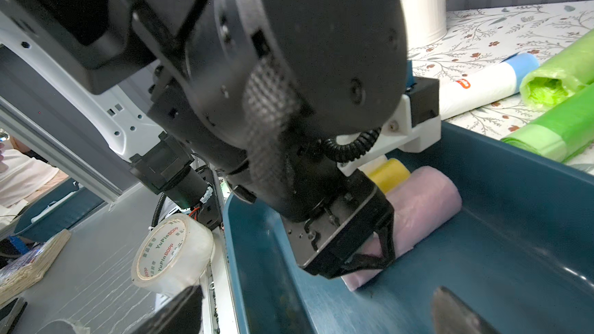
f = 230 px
the depth at the storage box at pixel (x=533, y=198)? Tell me briefly.
Around 18.0 centimeters.

With respect to the gripper, is the storage box at pixel (x=533, y=198) located on the left or on the right? Tell me briefly.
From what I can see, right.

